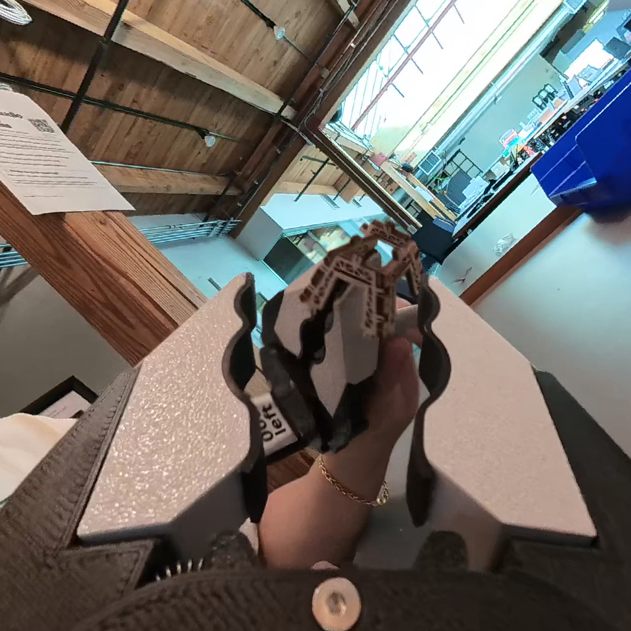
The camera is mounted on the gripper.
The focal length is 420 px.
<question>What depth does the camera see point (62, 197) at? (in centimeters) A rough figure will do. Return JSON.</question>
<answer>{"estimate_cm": 98}</answer>
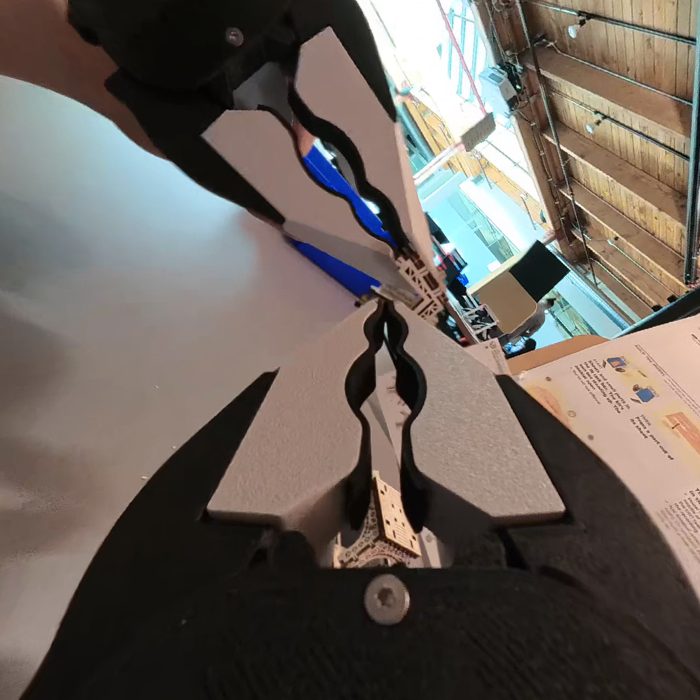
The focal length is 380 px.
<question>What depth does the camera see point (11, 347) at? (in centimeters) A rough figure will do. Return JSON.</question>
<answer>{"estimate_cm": 19}</answer>
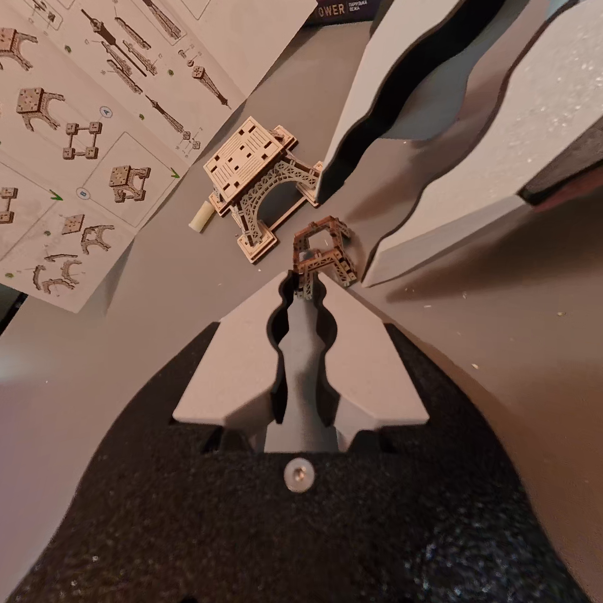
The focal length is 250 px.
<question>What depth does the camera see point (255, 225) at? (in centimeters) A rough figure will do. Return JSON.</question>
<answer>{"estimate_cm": 17}</answer>
